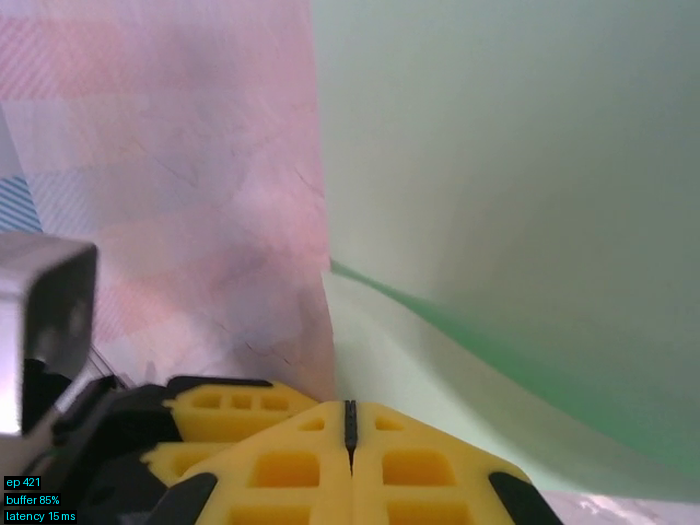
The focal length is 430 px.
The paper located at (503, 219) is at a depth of 0.087 metres.
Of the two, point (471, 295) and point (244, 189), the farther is point (244, 189).
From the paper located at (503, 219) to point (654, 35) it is 0.037 metres.
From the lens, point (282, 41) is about 0.117 metres away.
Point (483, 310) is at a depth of 0.098 metres.
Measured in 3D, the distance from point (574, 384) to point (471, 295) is 0.027 metres.
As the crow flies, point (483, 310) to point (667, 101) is 0.051 metres.
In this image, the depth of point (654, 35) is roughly 0.062 metres.
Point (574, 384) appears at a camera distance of 0.087 metres.
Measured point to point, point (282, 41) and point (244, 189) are 0.054 metres apart.
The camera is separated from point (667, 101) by 0.063 metres.
